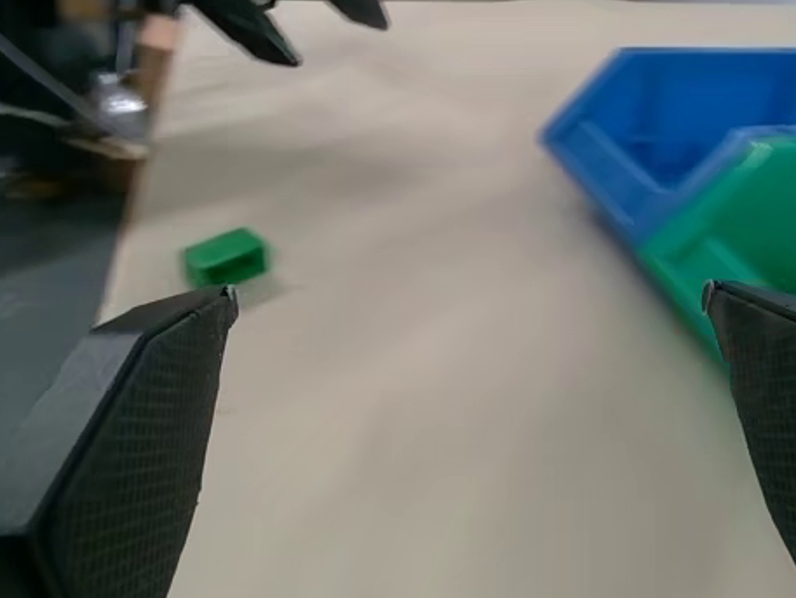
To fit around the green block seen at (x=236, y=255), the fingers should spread 0.022 m.
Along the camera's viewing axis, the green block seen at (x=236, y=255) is 0.282 m out.
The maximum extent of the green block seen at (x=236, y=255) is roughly 0.033 m.
